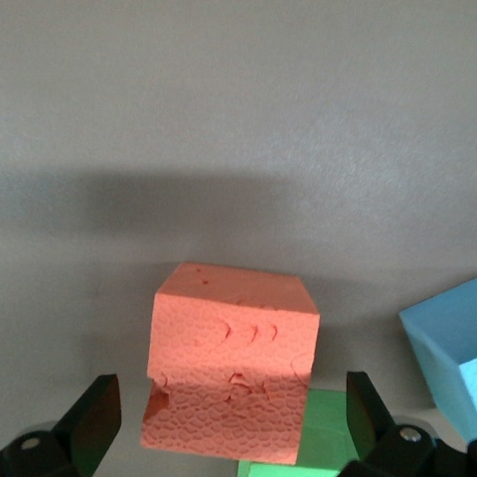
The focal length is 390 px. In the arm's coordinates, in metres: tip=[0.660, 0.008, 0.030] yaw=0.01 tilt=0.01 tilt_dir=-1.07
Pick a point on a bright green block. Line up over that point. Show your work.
Bright green block: pixel (326, 451)
Going straight down, the gripper lands at: (233, 380)
Gap right in the picture ≈ 0.039 m
Gap up in the picture ≈ -0.026 m
Picture right, in the arm's axes = (cos(yaw), sin(yaw)) = (cos(0.01), sin(0.01)) = (1.000, 0.010)
Picture up, in the arm's axes = (-sin(yaw), cos(yaw)) = (-0.010, 1.000)
Move = gap right × picture right + gap up × picture up = 0.039 × (1.000, 0.010) + (-0.026) × (-0.010, 1.000) = (0.039, -0.026) m
Goal = tip + move = (0.660, 0.008) + (0.039, -0.026) = (0.699, -0.018) m
Distance to move = √(0.039² + (-0.026)²) = 0.047 m
Lined up already (within 0.02 m)? 0.047 ≥ 0.02, so no
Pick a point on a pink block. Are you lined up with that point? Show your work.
Pink block: pixel (235, 330)
Going straight down, the gripper lands at: (233, 380)
Gap right in the picture ≈ 0.003 m
Gap up in the picture ≈ 0.032 m
Picture right, in the arm's axes = (cos(yaw), sin(yaw)) = (cos(0.01), sin(0.01)) = (1.000, 0.010)
Picture up, in the arm's axes = (-sin(yaw), cos(yaw)) = (-0.010, 1.000)
Move = gap right × picture right + gap up × picture up = 0.003 × (1.000, 0.010) + 0.032 × (-0.010, 1.000) = (0.003, 0.032) m
Goal = tip + move = (0.660, 0.008) + (0.003, 0.032) = (0.663, 0.040) m
Distance to move = √(0.003² + 0.032²) = 0.032 m
Lined up (within 0.02 m)? 0.032 ≥ 0.02, so no
